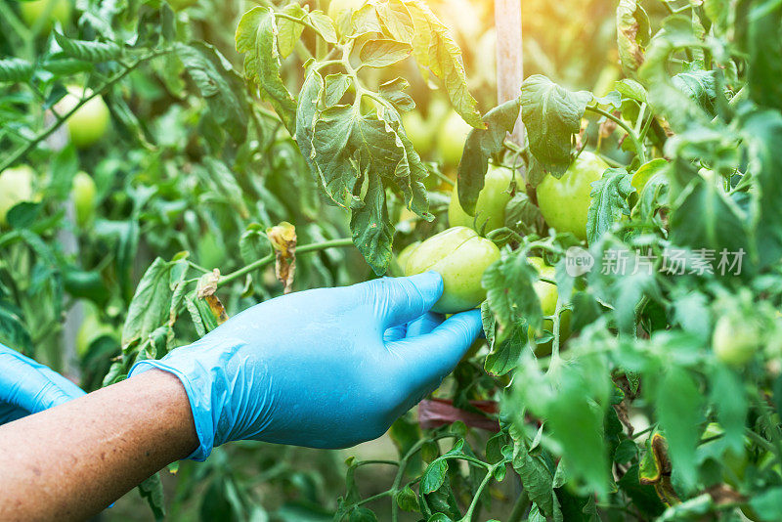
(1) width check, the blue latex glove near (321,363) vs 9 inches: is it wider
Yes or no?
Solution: no
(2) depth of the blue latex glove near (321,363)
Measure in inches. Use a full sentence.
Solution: Relative to the camera, the blue latex glove near (321,363) sits at a depth of 21.4 inches.
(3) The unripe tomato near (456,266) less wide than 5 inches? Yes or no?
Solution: yes
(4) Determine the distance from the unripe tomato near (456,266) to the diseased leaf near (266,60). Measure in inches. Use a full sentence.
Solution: In the real scene, the unripe tomato near (456,266) and the diseased leaf near (266,60) are separated by 6.7 inches, point to point.
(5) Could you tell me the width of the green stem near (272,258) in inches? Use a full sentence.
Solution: The width of the green stem near (272,258) is 0.2 inches.
